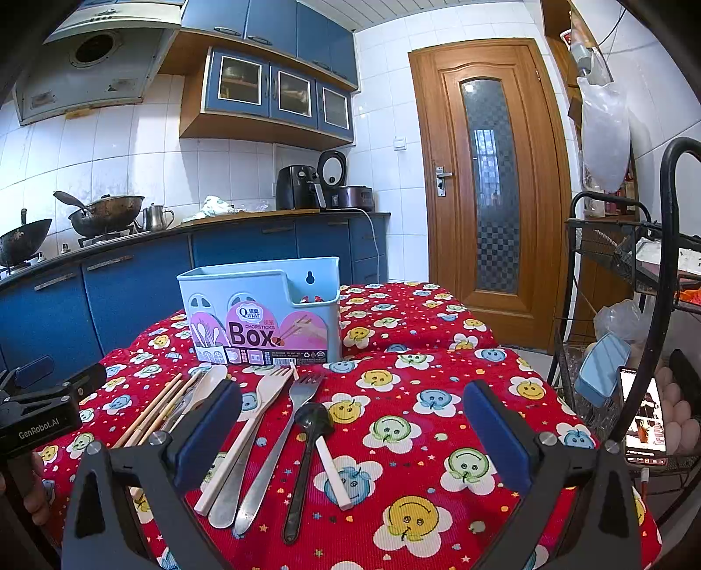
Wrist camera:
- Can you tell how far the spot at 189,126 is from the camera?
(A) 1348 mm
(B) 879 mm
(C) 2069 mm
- B
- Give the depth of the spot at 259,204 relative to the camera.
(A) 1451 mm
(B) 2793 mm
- A
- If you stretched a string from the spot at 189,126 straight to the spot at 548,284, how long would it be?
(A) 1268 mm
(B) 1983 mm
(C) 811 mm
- B
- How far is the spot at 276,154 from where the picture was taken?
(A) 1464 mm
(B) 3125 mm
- A
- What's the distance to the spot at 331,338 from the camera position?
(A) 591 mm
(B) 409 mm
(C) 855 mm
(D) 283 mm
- D
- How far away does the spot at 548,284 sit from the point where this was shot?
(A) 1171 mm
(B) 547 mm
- A
